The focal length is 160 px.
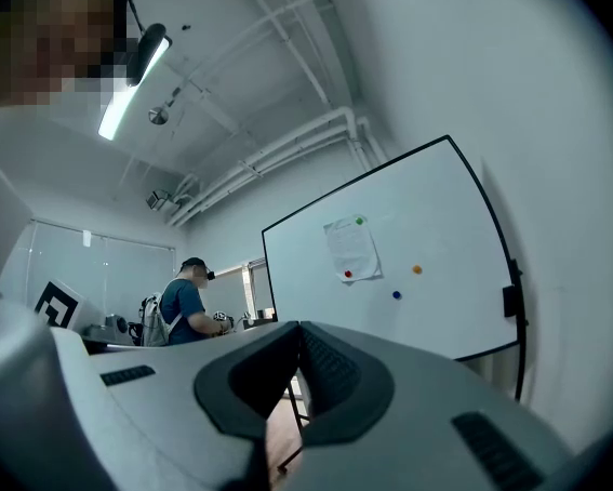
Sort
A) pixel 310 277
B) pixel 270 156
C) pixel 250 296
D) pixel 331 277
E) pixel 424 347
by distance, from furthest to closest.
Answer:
pixel 250 296 > pixel 270 156 > pixel 310 277 > pixel 331 277 > pixel 424 347

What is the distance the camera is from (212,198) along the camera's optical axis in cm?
223.2

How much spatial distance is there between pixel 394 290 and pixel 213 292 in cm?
272.7

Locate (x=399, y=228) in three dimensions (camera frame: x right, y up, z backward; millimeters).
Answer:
(386, 69, -631)

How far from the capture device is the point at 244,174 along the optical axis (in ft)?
6.530

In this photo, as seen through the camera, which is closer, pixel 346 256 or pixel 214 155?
pixel 346 256

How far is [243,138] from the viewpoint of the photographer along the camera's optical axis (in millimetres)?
2146

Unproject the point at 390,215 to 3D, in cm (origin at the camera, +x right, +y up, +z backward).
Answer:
(36.1, 12.6, -65.5)

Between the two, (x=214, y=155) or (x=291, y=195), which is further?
(x=214, y=155)

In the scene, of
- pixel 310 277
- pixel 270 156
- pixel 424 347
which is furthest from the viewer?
pixel 270 156

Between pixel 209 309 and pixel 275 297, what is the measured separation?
7.385ft

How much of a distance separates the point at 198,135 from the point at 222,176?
0.926 meters

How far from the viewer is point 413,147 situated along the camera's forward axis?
1187 millimetres

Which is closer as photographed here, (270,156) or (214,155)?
(270,156)

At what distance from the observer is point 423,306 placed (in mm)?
544

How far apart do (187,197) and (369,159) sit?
2749mm

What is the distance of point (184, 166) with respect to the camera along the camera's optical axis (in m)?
2.352

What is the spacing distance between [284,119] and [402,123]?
1616 mm

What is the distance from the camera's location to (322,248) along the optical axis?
32.87 inches

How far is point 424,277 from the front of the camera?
557 millimetres

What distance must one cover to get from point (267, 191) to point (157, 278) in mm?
2441

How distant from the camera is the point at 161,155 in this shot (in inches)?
78.51

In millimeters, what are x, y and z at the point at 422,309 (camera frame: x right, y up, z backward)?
(452, -249, -545)
